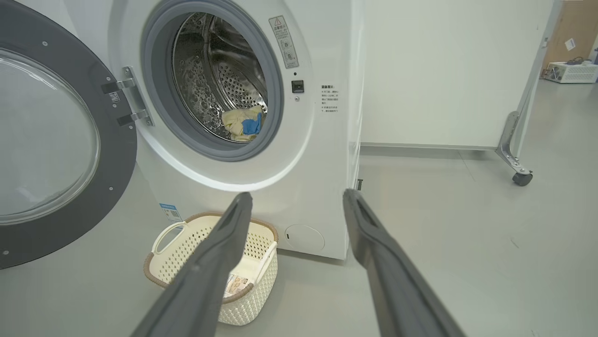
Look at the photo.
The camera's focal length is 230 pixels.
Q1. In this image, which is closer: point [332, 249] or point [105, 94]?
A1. Pretty sure it's point [105, 94].

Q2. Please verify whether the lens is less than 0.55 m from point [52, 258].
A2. no

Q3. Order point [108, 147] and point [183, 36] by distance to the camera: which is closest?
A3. Point [108, 147] is the nearer one.

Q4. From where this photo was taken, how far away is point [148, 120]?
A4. Roughly 0.560 m.

